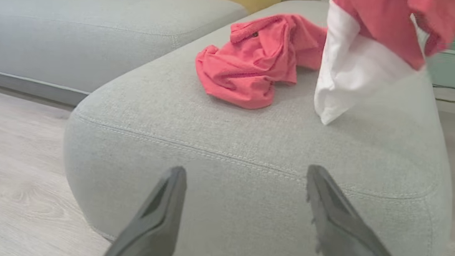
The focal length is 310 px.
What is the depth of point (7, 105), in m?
1.21
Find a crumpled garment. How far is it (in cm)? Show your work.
Pixel: (257, 58)
Edge pixels: (209, 95), (309, 21)
Size in the image = √((309 - 209)² + (95 - 21)²) = 124 px
True size ≈ 18.0 cm
Depth = focal length × true size / size in the image = 310 × 18.0 / 124 = 45.0 cm
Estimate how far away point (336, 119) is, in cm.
40.5
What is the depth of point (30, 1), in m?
1.12
